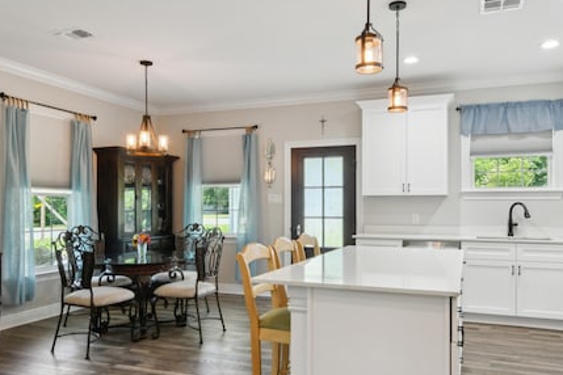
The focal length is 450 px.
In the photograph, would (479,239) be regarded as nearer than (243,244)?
Yes

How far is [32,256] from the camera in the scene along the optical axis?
15.9 feet

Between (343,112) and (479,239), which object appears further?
(343,112)

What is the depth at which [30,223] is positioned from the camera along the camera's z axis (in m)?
4.86

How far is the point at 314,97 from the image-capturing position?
604 centimetres

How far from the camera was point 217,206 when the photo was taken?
260 inches

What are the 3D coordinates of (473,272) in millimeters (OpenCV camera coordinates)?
(2045, 903, 4712)

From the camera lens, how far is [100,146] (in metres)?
5.96

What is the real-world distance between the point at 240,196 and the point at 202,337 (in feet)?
7.70

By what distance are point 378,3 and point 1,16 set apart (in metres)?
2.91

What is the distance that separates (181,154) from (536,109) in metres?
4.73

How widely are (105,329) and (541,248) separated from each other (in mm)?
4456

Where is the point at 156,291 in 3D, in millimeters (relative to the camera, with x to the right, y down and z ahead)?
(-1192, 1004, 4353)

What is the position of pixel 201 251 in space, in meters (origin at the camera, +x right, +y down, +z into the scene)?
(-0.77, 0.62, 4.41)

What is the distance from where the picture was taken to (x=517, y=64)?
4.68 meters

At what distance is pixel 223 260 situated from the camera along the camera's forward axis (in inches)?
255

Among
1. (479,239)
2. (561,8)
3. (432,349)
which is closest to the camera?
(432,349)

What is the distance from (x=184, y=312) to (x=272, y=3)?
3.25m

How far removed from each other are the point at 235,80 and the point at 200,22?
1689 millimetres

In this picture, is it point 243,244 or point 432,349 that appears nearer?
point 432,349

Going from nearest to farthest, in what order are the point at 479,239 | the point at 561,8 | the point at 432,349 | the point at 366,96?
the point at 432,349 < the point at 561,8 < the point at 479,239 < the point at 366,96

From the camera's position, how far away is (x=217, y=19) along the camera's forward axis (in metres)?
3.65

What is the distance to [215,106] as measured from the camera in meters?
6.60
